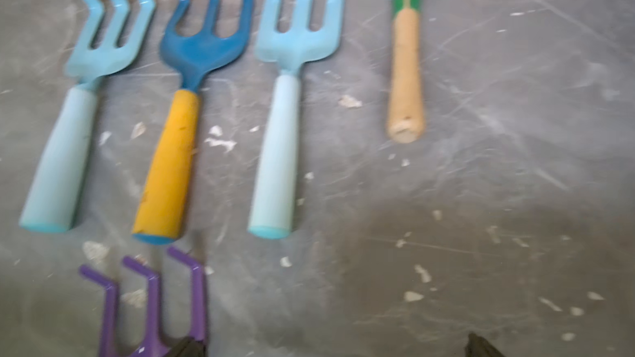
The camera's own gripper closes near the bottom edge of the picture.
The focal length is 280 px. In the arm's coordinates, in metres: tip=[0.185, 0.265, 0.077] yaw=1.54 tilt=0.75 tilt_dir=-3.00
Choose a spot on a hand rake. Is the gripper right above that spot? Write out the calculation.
Hand rake: pixel (292, 47)
Where the gripper would land: (345, 318)
Gap right in the image ≈ -0.038 m
Gap up in the image ≈ 0.181 m
Image right, in the arm's axes = (cos(yaw), sin(yaw)) = (cos(1.54), sin(1.54)) = (0.031, 1.000)
Image up, in the arm's axes = (-sin(yaw), cos(yaw)) = (-1.000, 0.031)
Move = gap right * image right + gap up * image up = -0.038 * (0.031, 1.000) + 0.181 * (-1.000, 0.031) = (-0.182, -0.032) m
New position = tip + move = (0.185, 0.265) + (-0.182, -0.032) = (0.003, 0.233) m
Distance to move = sqrt((-0.182)^2 + (-0.032)^2) = 0.185 m
Lined up (within 0.02 m)? 0.185 >= 0.02, so no
